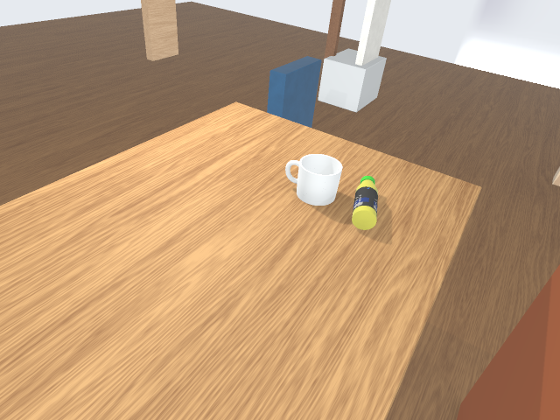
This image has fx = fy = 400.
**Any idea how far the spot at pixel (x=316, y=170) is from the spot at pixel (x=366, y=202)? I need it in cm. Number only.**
14.4

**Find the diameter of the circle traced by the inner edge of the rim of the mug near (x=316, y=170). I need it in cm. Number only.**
7.8

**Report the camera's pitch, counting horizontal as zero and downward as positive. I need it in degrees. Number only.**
36

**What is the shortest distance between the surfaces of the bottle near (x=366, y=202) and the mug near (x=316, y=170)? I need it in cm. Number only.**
3.6

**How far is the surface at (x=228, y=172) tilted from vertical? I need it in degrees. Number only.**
90

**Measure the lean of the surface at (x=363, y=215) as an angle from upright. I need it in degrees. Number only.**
1

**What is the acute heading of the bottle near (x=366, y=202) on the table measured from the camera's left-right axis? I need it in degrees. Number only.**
77

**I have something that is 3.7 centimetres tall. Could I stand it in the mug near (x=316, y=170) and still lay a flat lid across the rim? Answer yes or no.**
yes

